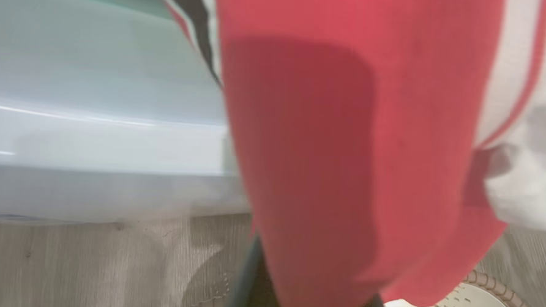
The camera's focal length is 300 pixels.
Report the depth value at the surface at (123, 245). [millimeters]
The surface at (123, 245) sits about 397 millimeters away.

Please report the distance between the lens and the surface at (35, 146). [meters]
Close to 0.128 meters.

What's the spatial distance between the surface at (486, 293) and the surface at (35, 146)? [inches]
Looks like 11.7 inches.

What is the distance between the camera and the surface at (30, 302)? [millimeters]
Roughly 390 millimeters.

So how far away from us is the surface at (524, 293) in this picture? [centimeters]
I'd say 36.2 centimeters.

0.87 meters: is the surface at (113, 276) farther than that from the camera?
no

